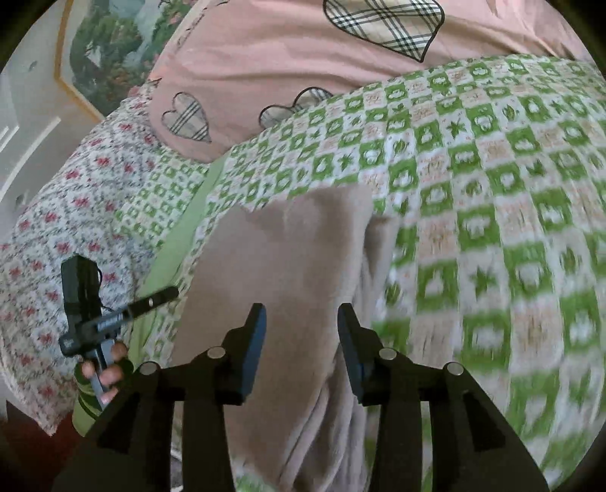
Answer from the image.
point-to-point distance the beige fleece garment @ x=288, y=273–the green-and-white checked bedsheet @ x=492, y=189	208 mm
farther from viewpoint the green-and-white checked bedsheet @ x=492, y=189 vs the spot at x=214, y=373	the green-and-white checked bedsheet @ x=492, y=189
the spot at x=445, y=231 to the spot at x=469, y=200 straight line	42 mm
